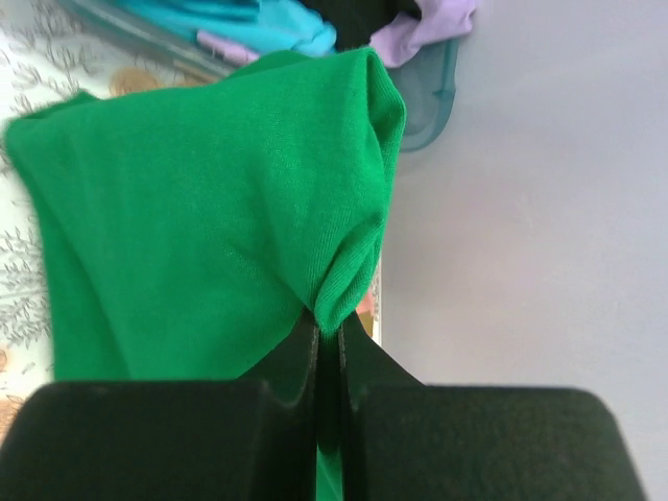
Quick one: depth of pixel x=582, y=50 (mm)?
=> Its depth is about 324 mm.
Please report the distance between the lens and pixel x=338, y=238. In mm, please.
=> 116 mm or so.
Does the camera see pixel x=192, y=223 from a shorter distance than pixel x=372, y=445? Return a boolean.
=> False
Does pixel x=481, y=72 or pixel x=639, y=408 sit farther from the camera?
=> Pixel x=481, y=72 is further away.
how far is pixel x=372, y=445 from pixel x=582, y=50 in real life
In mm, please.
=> Somewhere around 394 mm.
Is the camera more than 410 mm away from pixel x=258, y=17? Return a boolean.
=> False
